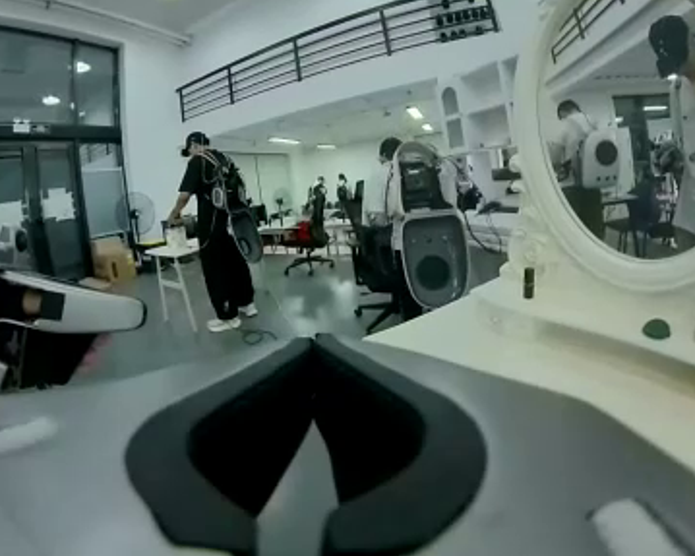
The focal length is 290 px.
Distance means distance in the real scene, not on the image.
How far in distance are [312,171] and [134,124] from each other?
3.57 meters

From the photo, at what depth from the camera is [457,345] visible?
0.73m

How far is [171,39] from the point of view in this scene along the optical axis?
3.92 metres

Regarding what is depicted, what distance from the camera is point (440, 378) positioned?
0.271 ft

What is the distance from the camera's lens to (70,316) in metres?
0.15

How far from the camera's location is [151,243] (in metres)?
4.32

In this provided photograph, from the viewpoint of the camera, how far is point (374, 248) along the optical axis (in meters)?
2.34

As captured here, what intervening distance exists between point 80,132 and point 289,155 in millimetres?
3936

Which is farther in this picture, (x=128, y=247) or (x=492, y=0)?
(x=128, y=247)

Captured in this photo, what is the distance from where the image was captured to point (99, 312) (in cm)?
16.9

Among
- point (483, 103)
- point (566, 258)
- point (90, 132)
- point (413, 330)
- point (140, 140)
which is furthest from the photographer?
point (140, 140)

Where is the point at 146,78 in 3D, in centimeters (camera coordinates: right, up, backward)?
(-389.8, 363.7, -389.9)

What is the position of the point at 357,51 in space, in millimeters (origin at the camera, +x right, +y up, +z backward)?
(228, 3210, -3374)

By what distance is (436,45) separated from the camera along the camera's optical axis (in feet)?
9.73

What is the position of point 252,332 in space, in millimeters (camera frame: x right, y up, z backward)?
(-792, -485, -2477)

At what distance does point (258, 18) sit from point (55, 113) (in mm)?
3937

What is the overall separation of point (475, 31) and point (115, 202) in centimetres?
646.4

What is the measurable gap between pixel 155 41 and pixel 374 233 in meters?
6.04

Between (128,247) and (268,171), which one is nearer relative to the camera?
(128,247)

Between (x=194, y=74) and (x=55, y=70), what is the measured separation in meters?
2.71

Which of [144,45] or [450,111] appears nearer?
[450,111]

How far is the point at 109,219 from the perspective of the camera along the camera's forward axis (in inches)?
160.80

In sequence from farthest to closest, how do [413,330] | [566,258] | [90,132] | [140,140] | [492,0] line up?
1. [140,140]
2. [90,132]
3. [492,0]
4. [413,330]
5. [566,258]
